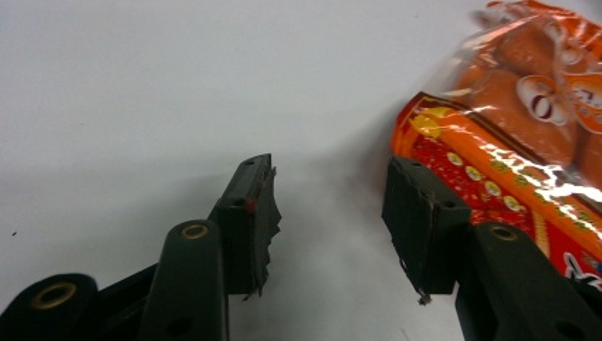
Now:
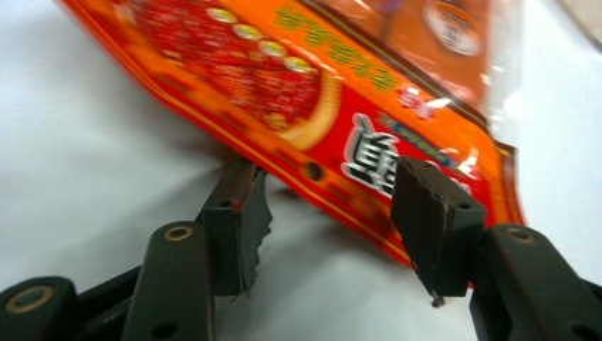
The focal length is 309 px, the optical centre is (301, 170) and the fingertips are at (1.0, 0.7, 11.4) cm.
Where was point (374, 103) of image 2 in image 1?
[574, 242]
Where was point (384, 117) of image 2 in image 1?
[584, 256]
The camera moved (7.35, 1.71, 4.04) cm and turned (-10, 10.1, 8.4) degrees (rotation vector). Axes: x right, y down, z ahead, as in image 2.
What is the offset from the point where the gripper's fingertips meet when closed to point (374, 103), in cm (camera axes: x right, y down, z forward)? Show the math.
Match in image 1: (574, 242)
Lens distortion: small
Corrected for the turn = (574, 242) rotated by (10, -10.1, -8.4) degrees = (489, 150)
Shift in x = 489 - 374 = 115 px
Pixels from centre = 489 - 301 = 188 px
Depth = (focal length * move right - pixels from centre * move ahead) / shift = (309 * 7.35 - 188 * 4.04) / 115 = (2271.15 - 759.52) / 115 = 1511.63 / 115 = 13.1 cm
Right of the camera = (x - centre x) * depth / focal length = (374 - 301) * 13.1 / 309 = 3.1 cm
Down from the camera = (y - centre y) * depth / focal length = (103 - 170) * 13.1 / 309 = -2.8 cm
From the fingertips = (right, down, depth) - fingertips = (3.1, -2.8, 13.1) - (1.0, 0.7, 11.4) = (2.1, -3.5, 1.7) cm
Is that point where the fingertips would close? no
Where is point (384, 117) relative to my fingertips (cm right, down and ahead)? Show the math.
Match in image 1: (584, 256)
Lens distortion: small
Corrected for the turn = (584, 256) rotated by (10, -10.1, -8.4) degrees = (497, 161)
Shift in x = 497 - 384 = 113 px
Pixels from centre = 497 - 301 = 196 px
Depth = (focal length * move right - pixels from centre * move ahead) / shift = (309 * 7.35 - 196 * 4.04) / 113 = (2271.15 - 791.84) / 113 = 1479.31 / 113 = 13.1 cm
Right of the camera = (x - centre x) * depth / focal length = (384 - 301) * 13.1 / 309 = 3.5 cm
Down from the camera = (y - centre y) * depth / focal length = (117 - 170) * 13.1 / 309 = -2.2 cm
From the fingertips = (right, down, depth) - fingertips = (3.5, -2.2, 13.1) - (1.0, 0.7, 11.4) = (2.5, -2.9, 1.7) cm
Is that point where the fingertips would close? no
